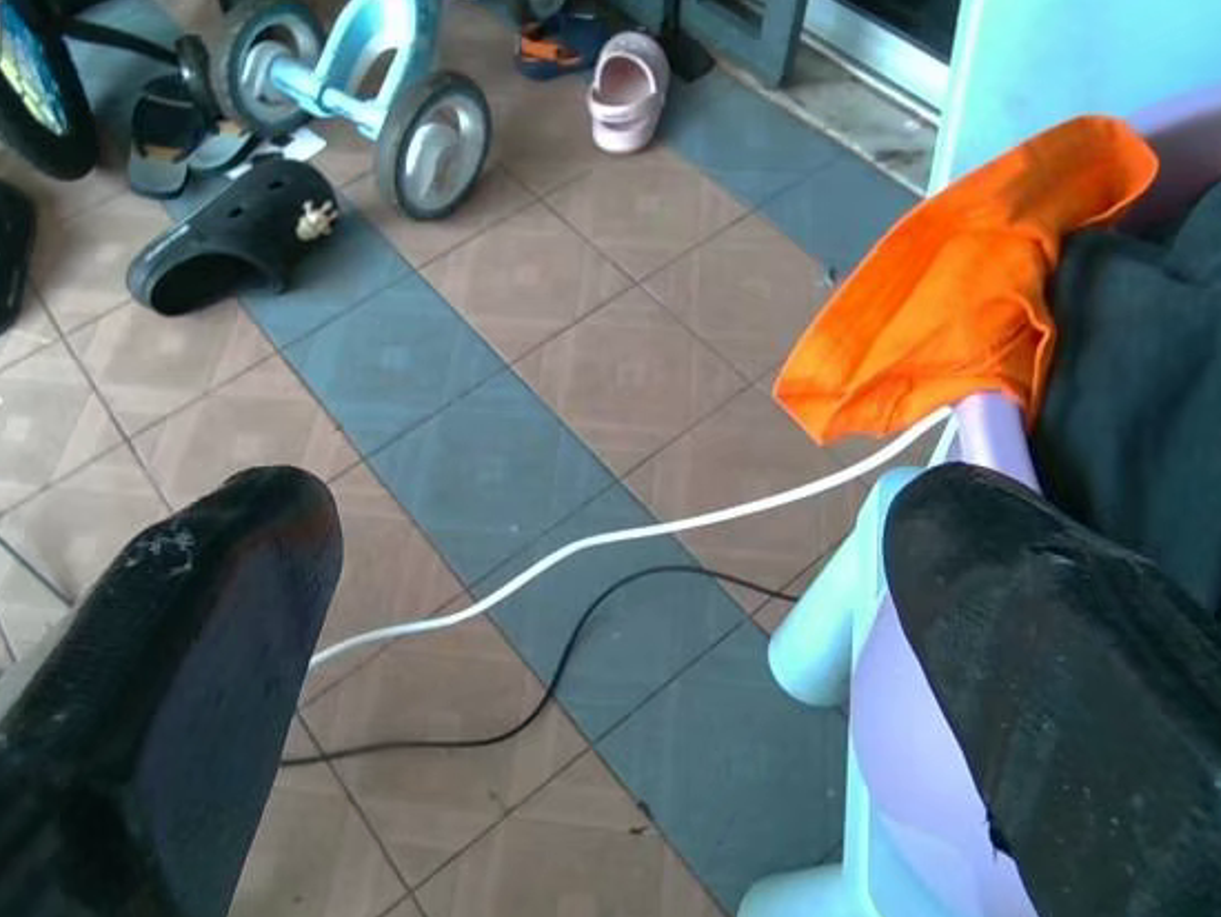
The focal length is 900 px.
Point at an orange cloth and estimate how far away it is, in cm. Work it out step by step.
Position in the image: (960, 289)
Edge pixels: (862, 436), (1128, 126)
Span in the image = √((1128 - 862)² + (436 - 126)²) = 408 px
True span ≈ 12.3 cm
Depth = focal length · true span / span in the image = 900 · 12.3 / 408 = 27.1 cm
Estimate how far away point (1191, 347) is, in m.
0.238
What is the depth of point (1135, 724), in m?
0.063
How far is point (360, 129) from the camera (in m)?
1.105
